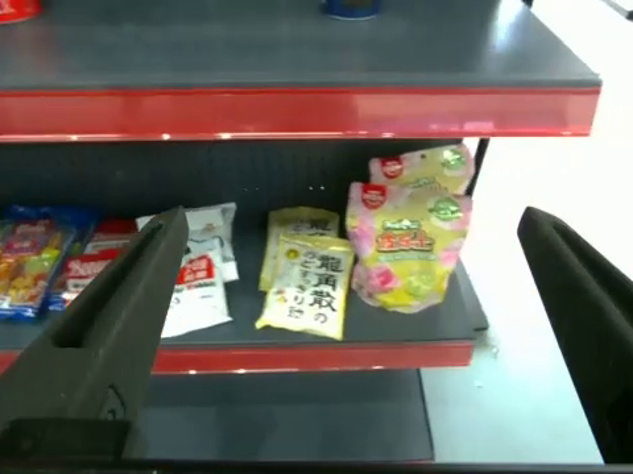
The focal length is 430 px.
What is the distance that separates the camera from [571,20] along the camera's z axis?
2.681 m

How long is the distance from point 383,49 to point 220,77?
0.149m

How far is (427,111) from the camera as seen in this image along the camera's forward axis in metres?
0.353

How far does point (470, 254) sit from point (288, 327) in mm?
996

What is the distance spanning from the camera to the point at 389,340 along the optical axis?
65.4cm

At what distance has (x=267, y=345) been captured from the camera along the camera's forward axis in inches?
25.54

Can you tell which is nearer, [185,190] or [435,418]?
[185,190]

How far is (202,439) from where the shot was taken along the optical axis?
942 mm

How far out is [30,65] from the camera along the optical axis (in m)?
0.385

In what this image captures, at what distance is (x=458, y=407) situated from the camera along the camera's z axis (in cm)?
111.8

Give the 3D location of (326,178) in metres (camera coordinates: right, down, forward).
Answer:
(0.020, -0.106, 0.797)

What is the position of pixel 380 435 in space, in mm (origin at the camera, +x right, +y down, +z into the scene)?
(141, 435, 945)

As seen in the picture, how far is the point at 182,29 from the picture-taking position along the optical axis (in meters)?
0.442

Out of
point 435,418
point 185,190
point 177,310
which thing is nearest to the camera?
point 177,310

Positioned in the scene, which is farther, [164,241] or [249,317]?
[249,317]

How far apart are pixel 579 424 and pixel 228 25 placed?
1201 millimetres

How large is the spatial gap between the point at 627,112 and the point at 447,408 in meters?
1.798

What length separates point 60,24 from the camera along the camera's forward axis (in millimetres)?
457

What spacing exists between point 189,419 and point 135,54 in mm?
820

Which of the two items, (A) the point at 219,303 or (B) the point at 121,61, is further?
(A) the point at 219,303

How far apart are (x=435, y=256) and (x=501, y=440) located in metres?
0.708

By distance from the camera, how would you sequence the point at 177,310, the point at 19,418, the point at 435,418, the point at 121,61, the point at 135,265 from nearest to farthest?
the point at 19,418
the point at 135,265
the point at 121,61
the point at 177,310
the point at 435,418

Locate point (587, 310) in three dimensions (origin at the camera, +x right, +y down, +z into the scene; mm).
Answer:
(58, 16, 92)
